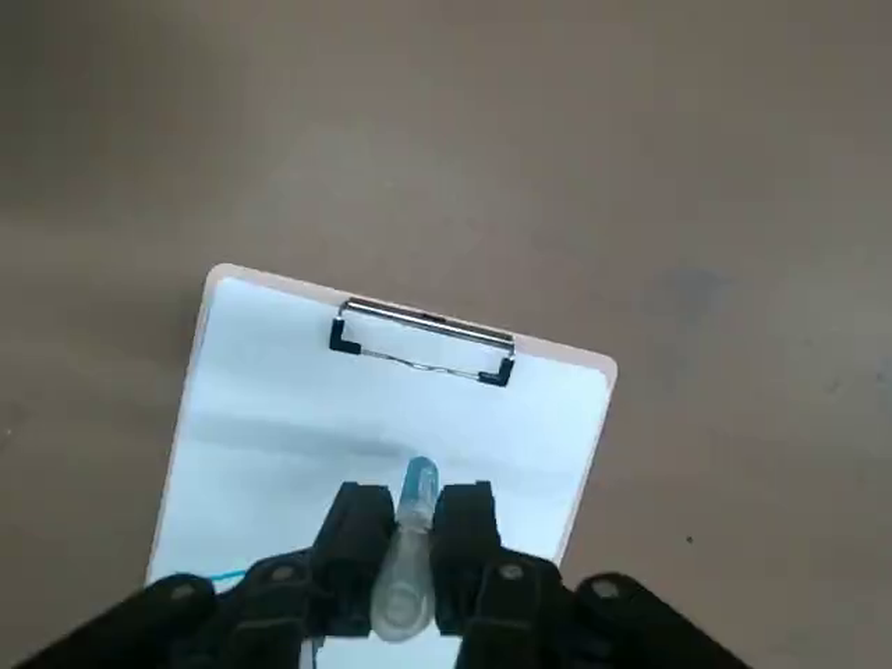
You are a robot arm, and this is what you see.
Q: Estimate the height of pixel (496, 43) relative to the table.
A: About 0.0 in
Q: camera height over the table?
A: About 11.0 in
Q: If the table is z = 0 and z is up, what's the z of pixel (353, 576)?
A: About 7.0 in
